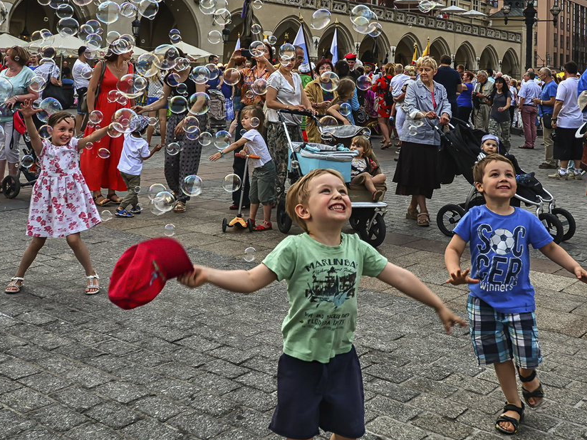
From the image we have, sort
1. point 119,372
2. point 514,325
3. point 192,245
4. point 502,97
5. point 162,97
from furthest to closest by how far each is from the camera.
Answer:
point 502,97 > point 162,97 > point 192,245 > point 119,372 > point 514,325

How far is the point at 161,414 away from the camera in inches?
144

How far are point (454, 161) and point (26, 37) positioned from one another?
75.8 ft

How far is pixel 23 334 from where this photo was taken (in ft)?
16.0

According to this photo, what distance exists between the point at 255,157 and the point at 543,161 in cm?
965

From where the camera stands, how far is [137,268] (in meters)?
2.35

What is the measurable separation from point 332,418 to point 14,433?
1.61 metres

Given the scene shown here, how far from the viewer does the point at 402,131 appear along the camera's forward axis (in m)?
8.71

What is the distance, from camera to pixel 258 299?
576cm

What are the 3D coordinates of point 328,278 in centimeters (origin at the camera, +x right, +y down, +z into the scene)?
(13, 21, 273)

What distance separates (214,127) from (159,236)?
1231cm

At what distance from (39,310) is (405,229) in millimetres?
4439

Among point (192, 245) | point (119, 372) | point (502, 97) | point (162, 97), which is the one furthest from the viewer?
point (502, 97)

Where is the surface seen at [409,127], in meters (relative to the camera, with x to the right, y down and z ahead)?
(1.29, -1.03, 8.45)

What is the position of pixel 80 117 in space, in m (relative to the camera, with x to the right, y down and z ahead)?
(-3.48, -1.67, 12.73)

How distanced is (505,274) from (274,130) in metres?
5.47

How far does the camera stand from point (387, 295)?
589cm

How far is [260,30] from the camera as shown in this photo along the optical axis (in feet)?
29.6

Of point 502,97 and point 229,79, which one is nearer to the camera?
point 229,79

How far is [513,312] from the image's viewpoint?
3.45m

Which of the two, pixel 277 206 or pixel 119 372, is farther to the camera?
pixel 277 206

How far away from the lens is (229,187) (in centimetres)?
774
